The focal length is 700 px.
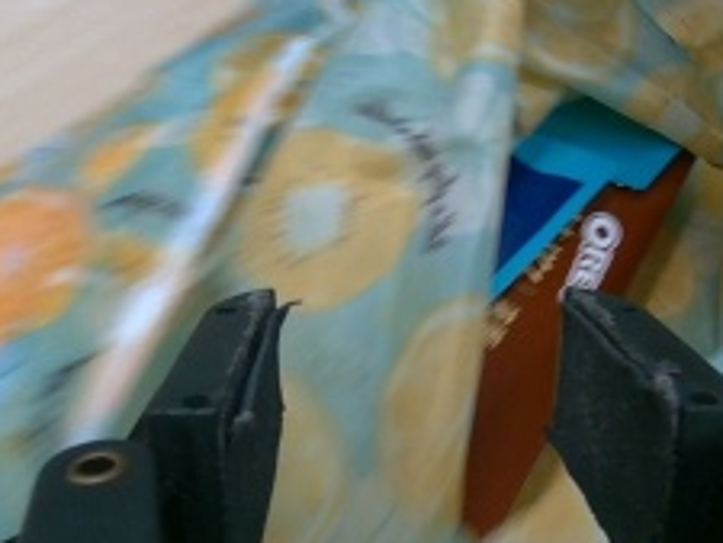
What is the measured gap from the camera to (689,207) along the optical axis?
0.263 metres

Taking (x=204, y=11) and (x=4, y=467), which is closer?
(x=4, y=467)

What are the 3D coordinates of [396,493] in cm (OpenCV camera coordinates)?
(0.8, 5.2, 16.0)

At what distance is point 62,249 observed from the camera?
0.206 m

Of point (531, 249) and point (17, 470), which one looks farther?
point (531, 249)

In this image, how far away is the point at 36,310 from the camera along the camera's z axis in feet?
0.636

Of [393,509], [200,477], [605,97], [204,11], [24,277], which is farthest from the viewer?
[204,11]

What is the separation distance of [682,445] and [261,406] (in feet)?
0.158

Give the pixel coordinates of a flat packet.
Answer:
[547, 326]

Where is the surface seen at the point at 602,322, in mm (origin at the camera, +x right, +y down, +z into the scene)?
(32, 7, 91)

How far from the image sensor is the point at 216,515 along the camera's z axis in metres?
0.072

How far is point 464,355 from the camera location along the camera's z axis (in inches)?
6.31

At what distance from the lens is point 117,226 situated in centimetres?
21.0

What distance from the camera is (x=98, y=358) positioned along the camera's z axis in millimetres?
184

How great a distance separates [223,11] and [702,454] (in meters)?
0.331

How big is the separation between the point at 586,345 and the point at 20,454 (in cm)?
14.5

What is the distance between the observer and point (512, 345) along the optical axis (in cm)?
20.4
